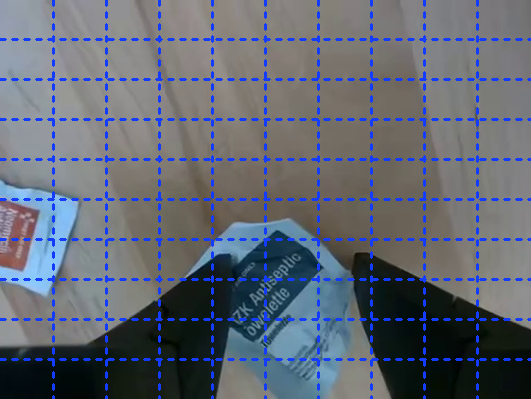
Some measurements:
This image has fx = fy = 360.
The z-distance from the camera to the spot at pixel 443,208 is 103 millimeters.
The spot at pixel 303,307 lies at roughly 104 millimeters from the camera.
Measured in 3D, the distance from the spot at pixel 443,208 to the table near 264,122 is 56 millimeters.
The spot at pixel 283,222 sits 101 millimeters from the camera.
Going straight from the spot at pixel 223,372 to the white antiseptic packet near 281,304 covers 30 millimeters.
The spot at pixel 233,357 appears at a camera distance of 111 millimeters.
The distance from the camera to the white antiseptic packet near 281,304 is 104 millimeters.
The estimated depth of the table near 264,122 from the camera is 98 millimeters.
